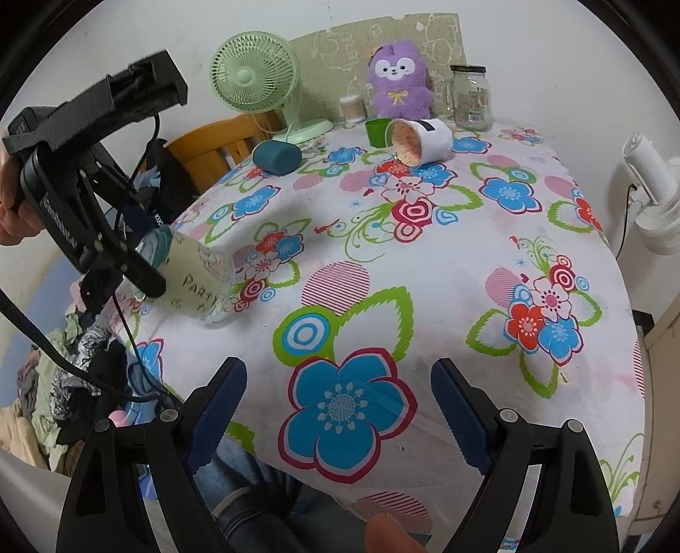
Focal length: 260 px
the green fan located at (255,77) distance from lens:
0.400 m
the green cup located at (376,132) z distance from camera:
0.392 m
camera-nearest of the spot at pixel (419,401) and the spot at pixel (243,256):
the spot at pixel (419,401)
camera-to-teal cup located at (276,158) distance:
0.400 m
the white cup located at (421,141) compared to the spot at pixel (360,105), nearer:
the white cup located at (421,141)
